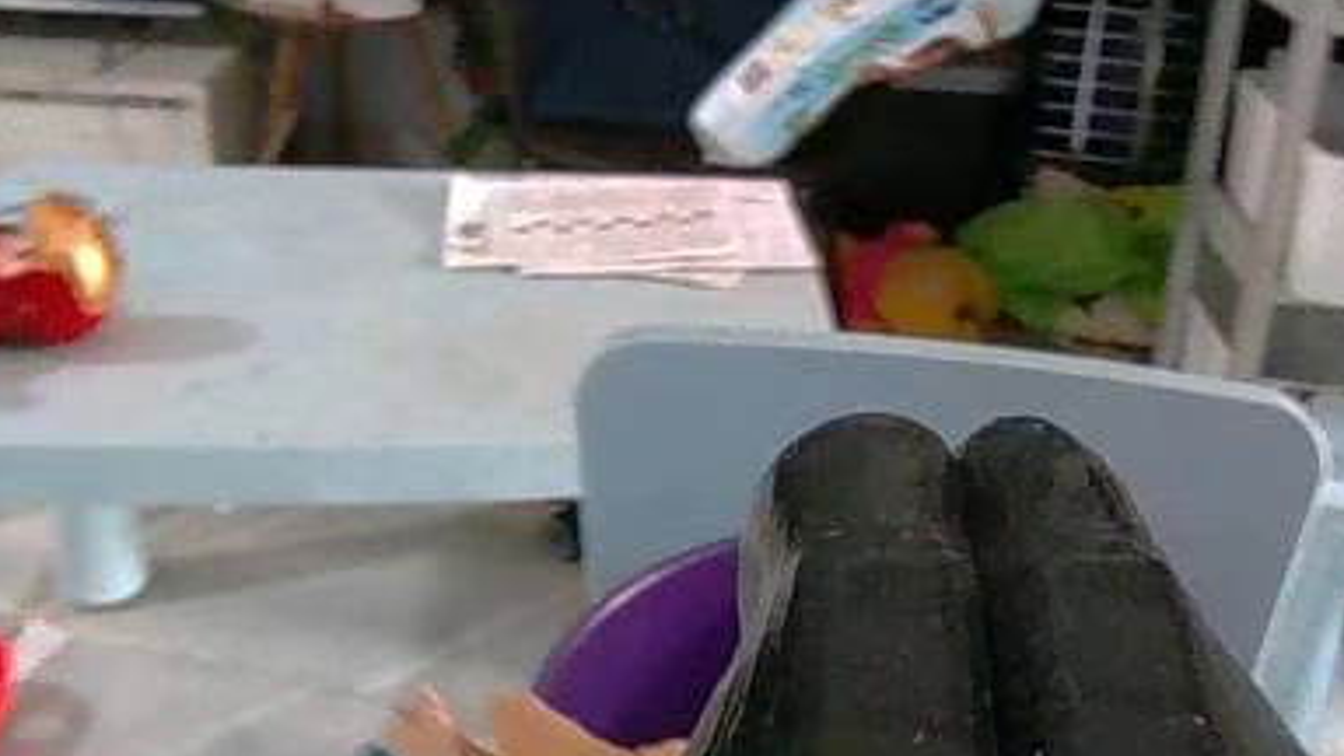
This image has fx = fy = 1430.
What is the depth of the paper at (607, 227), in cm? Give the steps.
Actual span ≈ 30.6 cm
Edge pixels: (445, 221), (806, 235)
Span in the image = sqrt((806 - 445)^2 + (235 - 221)^2) = 361 px
Distance = focal length * actual span / span in the image = 1430 * 30.6 / 361 = 121.2 cm
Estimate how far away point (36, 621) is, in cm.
139.0
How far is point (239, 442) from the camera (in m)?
0.894
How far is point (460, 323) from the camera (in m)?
1.047
